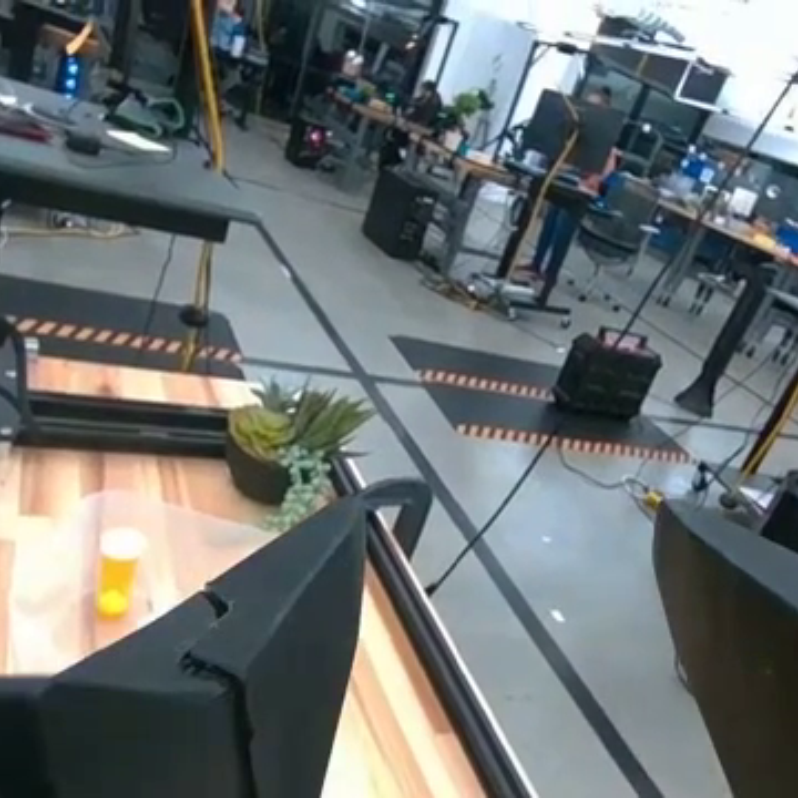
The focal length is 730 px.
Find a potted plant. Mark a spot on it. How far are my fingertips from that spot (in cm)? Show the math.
Where the fingertips would meet: at (520, 526), depth ~ 10.9 cm
Potted plant: at (291, 431), depth ~ 69.9 cm
Forward = object depth - fingertip depth = 69.9 - 10.9 = 59.0 cm
Right of the fingertips ~ -16.3 cm
Down from the fingertips ~ 0.9 cm
Distance = sqrt(forward**2 + right**2 + down**2) = sqrt(59.0**2 + (-16.3)**2 + 0.9**2) = 61.2 cm
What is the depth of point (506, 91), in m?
5.273
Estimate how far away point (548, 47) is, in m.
5.149
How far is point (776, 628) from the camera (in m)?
0.075
